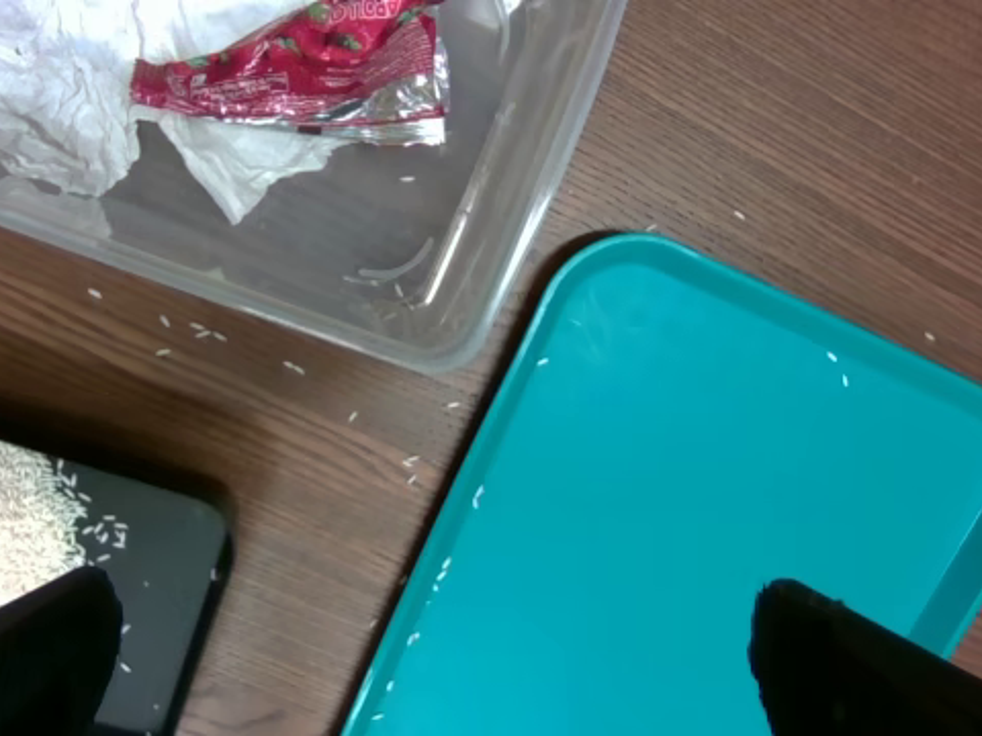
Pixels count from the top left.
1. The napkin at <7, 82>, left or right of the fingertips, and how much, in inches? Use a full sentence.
The TCP must translate sideways to align with the napkin at <7, 82>, by 7.0 in left.
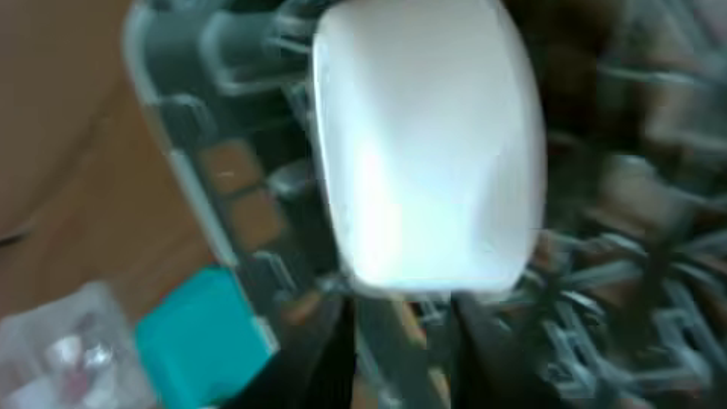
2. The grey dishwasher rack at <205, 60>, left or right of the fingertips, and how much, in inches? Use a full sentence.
The TCP must translate sideways to align with the grey dishwasher rack at <205, 60>, by 4.4 in left.
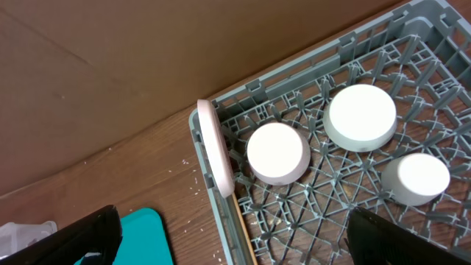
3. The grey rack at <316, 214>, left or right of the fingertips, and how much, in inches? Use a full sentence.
The TCP must translate sideways to align with the grey rack at <316, 214>, by 5.9 in right.
